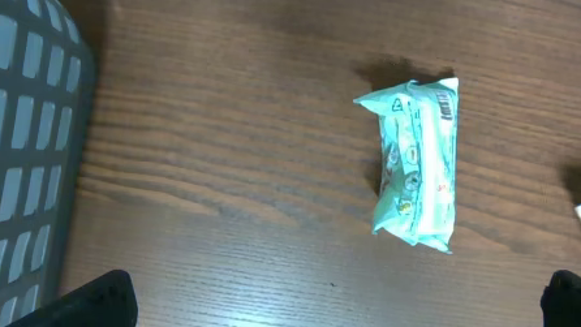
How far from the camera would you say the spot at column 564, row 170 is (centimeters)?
Roughly 30.8 centimeters.
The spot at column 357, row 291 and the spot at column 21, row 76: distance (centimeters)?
It comes to 24.8 centimeters.
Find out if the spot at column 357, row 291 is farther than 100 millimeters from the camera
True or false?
True.
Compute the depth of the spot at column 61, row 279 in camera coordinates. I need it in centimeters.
The depth is 32.5 centimeters.
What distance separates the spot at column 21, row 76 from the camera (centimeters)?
It's 22.5 centimeters away.
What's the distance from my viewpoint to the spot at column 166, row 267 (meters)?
Depth: 0.322 meters.
